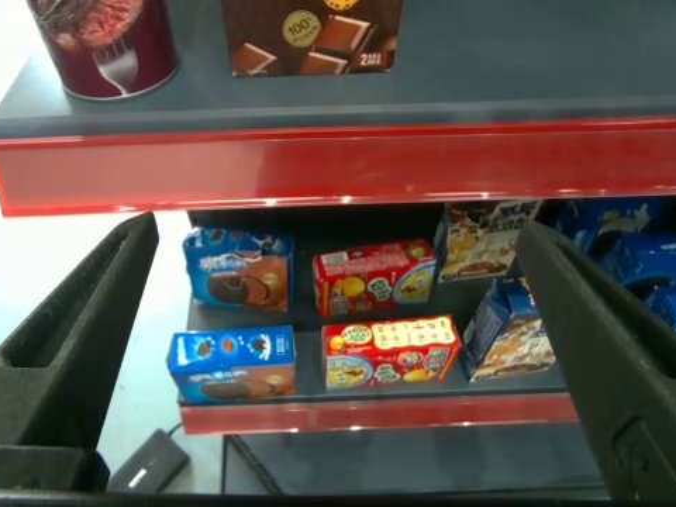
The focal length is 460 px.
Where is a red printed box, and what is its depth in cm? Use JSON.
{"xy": [373, 276], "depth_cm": 57.8}
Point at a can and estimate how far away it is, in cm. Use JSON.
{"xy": [107, 35], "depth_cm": 22.5}
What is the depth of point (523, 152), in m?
0.241
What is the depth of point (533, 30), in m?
0.286
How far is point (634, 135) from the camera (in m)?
0.238
